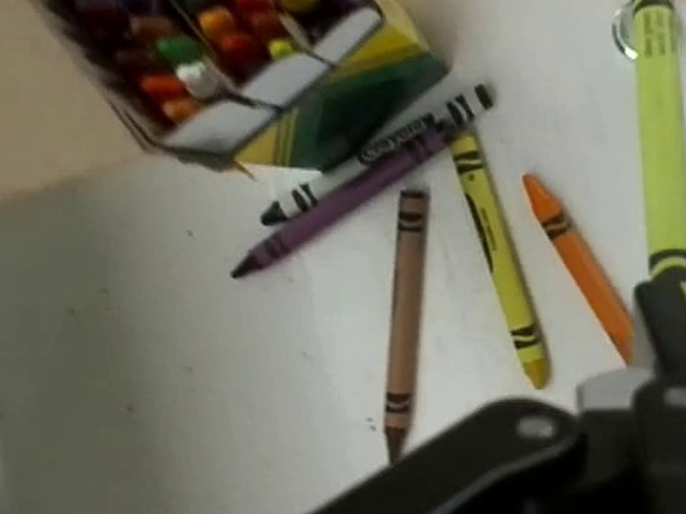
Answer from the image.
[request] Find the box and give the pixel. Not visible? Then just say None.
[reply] column 362, row 109
